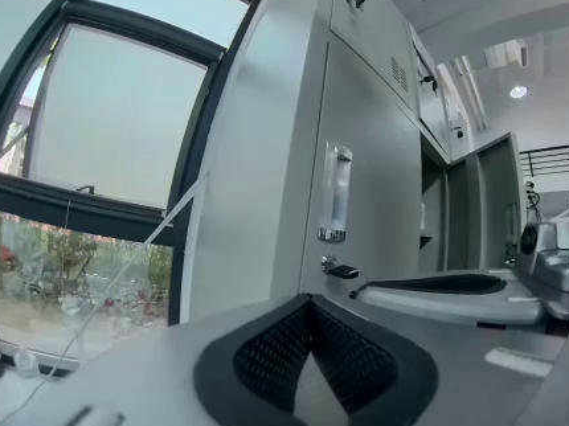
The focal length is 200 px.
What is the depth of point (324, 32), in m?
0.229
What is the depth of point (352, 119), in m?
0.246
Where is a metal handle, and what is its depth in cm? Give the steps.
Location: (339, 159)
Edges: (331, 241), (338, 146)
Span in the image = √((338 − 331)² + (241 − 146)²) = 95 px
Actual span ≈ 10.6 cm
Distance from the camera = focal length × actual span / span in the image = 200 × 10.6 / 95 = 22.3 cm
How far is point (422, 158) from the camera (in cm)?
54.9
